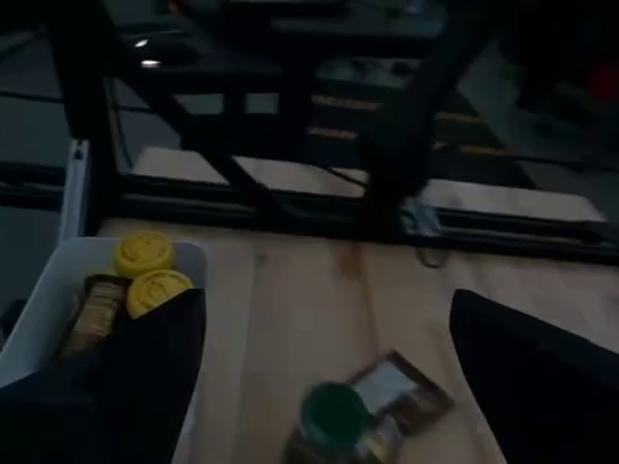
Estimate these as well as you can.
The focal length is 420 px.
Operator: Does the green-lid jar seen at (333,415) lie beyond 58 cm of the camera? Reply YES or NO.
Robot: NO
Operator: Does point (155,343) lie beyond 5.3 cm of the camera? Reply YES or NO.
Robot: YES
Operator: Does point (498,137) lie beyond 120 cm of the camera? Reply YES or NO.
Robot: YES
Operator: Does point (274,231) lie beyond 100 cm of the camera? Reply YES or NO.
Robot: NO
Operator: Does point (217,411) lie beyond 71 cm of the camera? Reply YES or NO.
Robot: NO
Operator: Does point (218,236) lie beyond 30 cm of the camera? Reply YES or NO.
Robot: YES
